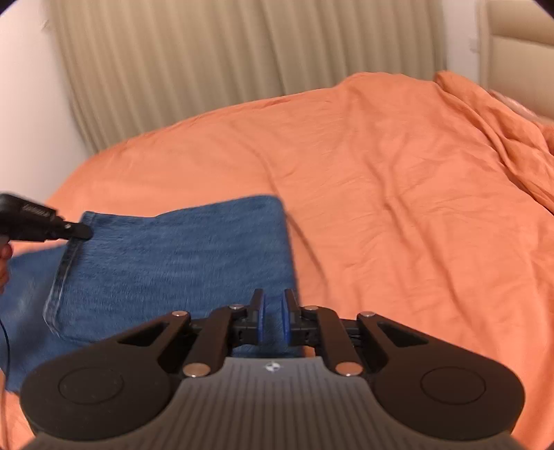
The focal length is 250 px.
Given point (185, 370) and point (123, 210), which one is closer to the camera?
point (185, 370)

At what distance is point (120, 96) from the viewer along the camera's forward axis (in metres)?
1.287

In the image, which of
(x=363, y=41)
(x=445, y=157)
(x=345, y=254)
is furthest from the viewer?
(x=363, y=41)

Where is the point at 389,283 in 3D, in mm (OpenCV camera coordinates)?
(103, 44, 210)

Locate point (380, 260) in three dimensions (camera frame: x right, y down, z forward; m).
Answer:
(0.104, 0.026, 0.235)

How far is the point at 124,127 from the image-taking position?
4.613 ft

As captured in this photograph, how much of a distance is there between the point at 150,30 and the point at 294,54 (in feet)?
2.862

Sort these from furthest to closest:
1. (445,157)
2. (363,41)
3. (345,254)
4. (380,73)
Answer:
(363,41) → (380,73) → (445,157) → (345,254)

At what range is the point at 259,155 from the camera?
492 mm

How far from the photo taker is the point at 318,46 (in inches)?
42.07

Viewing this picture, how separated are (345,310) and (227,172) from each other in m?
0.350

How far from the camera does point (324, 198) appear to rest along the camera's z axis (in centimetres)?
34.6

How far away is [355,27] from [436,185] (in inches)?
46.93

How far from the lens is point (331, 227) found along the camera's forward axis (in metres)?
0.290

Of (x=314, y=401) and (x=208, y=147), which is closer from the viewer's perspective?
(x=314, y=401)

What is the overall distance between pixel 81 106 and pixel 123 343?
2.006 meters

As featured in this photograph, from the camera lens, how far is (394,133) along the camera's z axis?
46.0 cm

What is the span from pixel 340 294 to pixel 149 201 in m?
0.380

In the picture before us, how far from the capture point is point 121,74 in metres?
1.200

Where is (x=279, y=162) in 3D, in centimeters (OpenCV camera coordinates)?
(1.2, -12.7, 45.4)

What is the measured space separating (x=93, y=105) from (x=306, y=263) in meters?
1.864

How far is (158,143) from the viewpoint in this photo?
2.407 ft
